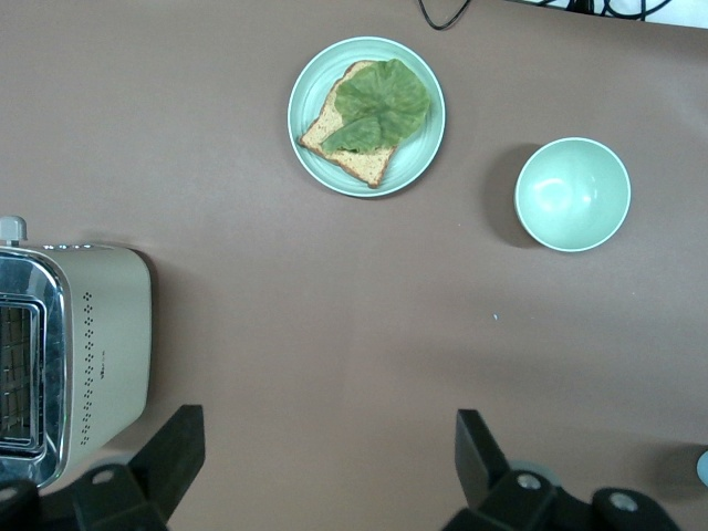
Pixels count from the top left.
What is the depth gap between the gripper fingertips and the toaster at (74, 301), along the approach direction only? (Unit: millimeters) About 267 mm
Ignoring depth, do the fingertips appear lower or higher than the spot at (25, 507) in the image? Higher
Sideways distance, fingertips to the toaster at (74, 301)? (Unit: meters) 0.276 m left
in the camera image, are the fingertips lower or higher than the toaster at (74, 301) Lower
